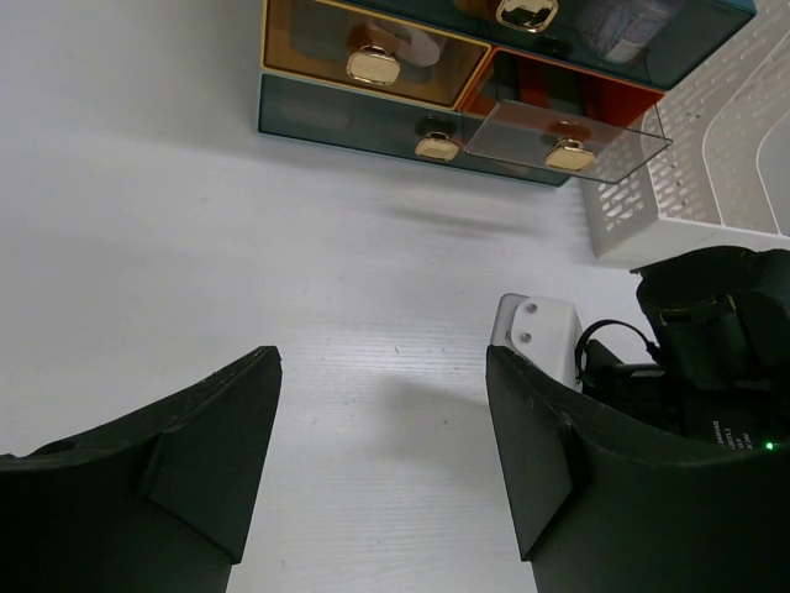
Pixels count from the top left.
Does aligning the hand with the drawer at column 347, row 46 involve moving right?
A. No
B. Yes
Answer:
A
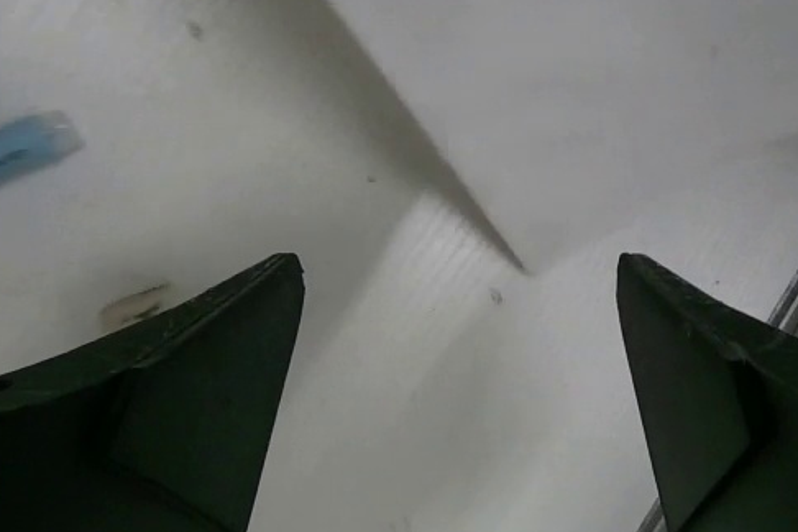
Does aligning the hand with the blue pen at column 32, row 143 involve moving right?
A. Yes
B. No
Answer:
B
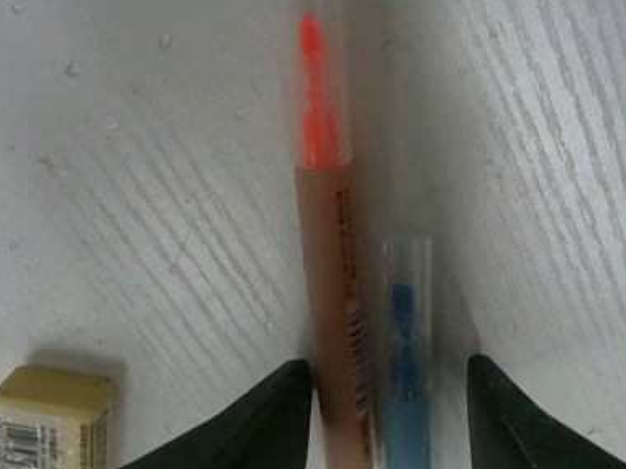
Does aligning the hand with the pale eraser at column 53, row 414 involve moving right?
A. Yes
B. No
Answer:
B
